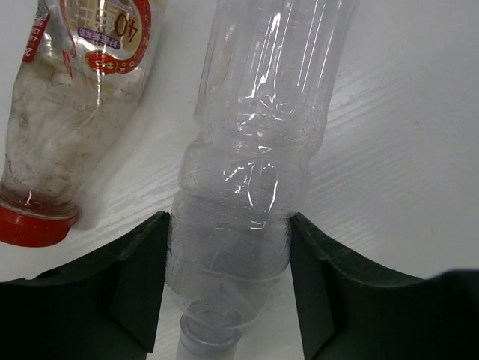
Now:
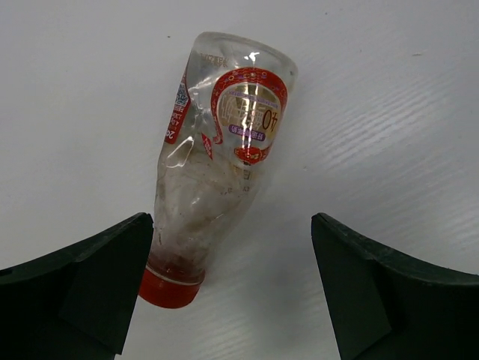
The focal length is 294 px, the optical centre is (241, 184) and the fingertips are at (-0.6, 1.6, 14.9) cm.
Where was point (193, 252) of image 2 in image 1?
[48, 180]
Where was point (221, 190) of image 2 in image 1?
[78, 109]
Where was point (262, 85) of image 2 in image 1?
out of view
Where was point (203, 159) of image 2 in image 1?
[64, 79]
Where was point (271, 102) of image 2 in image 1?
[124, 5]
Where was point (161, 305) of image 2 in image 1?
[20, 244]
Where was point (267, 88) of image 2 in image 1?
out of view
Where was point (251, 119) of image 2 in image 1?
[100, 21]
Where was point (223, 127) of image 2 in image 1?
[73, 33]
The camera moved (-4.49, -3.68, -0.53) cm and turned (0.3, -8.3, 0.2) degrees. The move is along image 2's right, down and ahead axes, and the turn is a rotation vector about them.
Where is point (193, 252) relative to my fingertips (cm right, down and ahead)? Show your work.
Match in image 1: (48, 180)
Lens distortion: small
With the camera's turn undone = (48, 180) rotated by (-0.3, 8.3, -0.2) degrees = (104, 182)
Shift in x = 104 − 193 = -89 px
Pixels from centre = 104 − 241 = -137 px
Depth = (focal length × move right − pixels from centre × move ahead) / shift = (294 × (-4.49) − (-137) × (-0.53)) / (-89) = (-1320.06 − 72.61) / (-89) = -1392.67 / (-89) = 15.6 cm
Right of the camera = (x − centre x) × depth / focal length = (193 − 241) × 15.6 / 294 = -2.5 cm
Down from the camera = (y − centre y) × depth / focal length = (252 − 184) × 15.6 / 294 = 3.6 cm
From the fingertips = (right, down, depth) − fingertips = (-2.5, 3.6, 15.6) − (-0.6, 1.6, 14.9) = (-1.9, 2.0, 0.7) cm
Is that point where the fingertips would close? maybe
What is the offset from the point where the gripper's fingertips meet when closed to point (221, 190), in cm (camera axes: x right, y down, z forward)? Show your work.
Match in image 1: (78, 109)
Lens distortion: small
With the camera's turn undone = (78, 109) rotated by (-0.3, 8.3, -0.2) degrees = (130, 116)
Shift in x = 130 − 221 = -91 px
Pixels from centre = 130 − 241 = -111 px
Depth = (focal length × move right − pixels from centre × move ahead) / shift = (294 × (-4.49) − (-111) × (-0.53)) / (-91) = (-1320.06 − 58.83) / (-91) = -1378.89 / (-91) = 15.2 cm
Right of the camera = (x − centre x) × depth / focal length = (221 − 241) × 15.2 / 294 = -1.0 cm
Down from the camera = (y − centre y) × depth / focal length = (190 − 184) × 15.2 / 294 = 0.3 cm
From the fingertips = (right, down, depth) − fingertips = (-1.0, 0.3, 15.2) − (-0.6, 1.6, 14.9) = (-0.4, -1.3, 0.3) cm
Is that point where the fingertips would close? maybe
